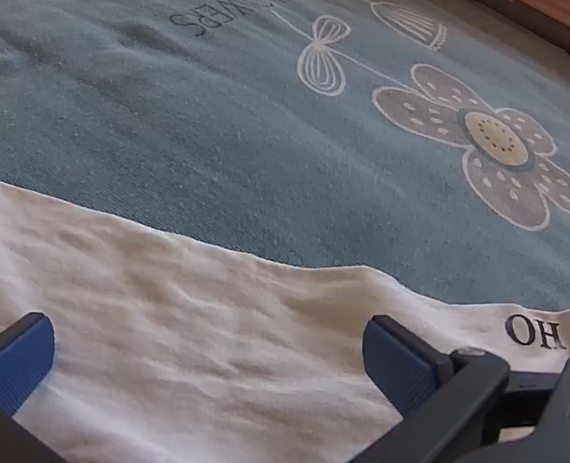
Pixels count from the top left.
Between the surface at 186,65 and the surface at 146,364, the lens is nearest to the surface at 146,364.
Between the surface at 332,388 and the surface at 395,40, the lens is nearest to the surface at 332,388.
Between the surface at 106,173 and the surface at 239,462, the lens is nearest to the surface at 239,462.
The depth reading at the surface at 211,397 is 154 mm.
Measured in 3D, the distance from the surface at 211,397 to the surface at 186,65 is 201 mm.
